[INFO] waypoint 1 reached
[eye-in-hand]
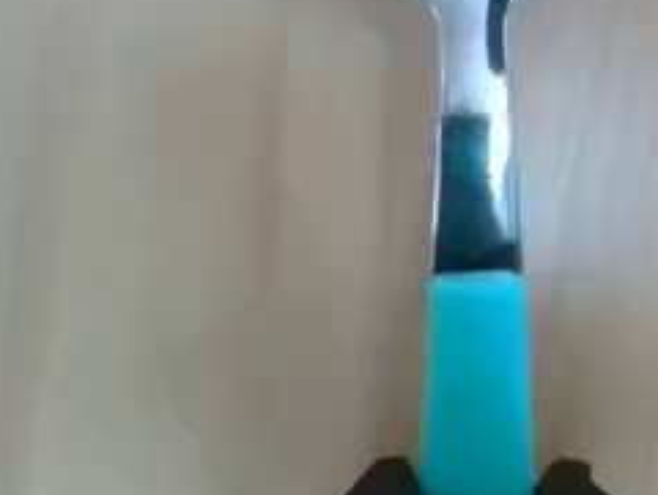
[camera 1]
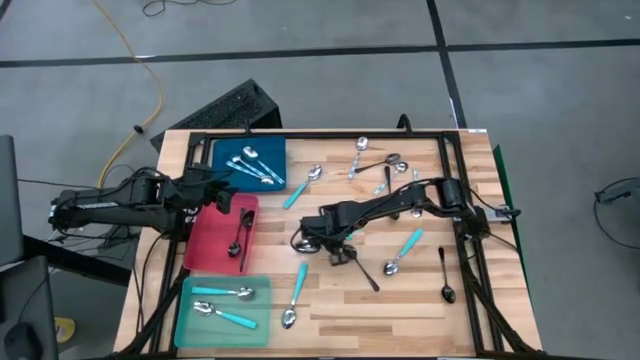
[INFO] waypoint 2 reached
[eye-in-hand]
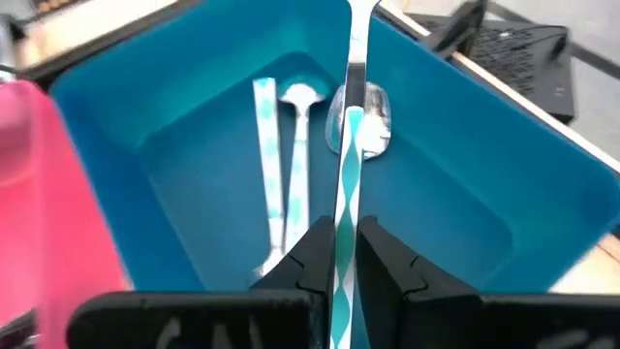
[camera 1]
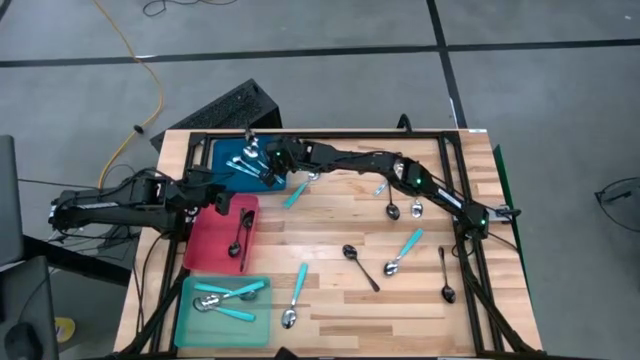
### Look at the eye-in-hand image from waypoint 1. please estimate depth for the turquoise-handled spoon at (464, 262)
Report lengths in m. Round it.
From the lens, the turquoise-handled spoon at (464, 262) is about 0.10 m away.

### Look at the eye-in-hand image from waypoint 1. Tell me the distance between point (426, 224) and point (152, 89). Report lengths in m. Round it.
The straight-line distance between point (426, 224) and point (152, 89) is 0.04 m.

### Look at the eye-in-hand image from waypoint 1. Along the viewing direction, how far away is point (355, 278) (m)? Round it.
From the look of it, point (355, 278) is 0.11 m from the camera.

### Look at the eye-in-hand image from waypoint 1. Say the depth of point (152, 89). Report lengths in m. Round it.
The estimated depth of point (152, 89) from the camera is 0.11 m.

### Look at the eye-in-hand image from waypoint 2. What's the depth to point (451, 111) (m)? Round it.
The depth of point (451, 111) is 0.18 m.

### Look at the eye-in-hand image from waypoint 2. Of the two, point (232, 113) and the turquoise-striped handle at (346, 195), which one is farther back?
Checking point (232, 113) against the turquoise-striped handle at (346, 195), the farther from the camera turns out to be point (232, 113).

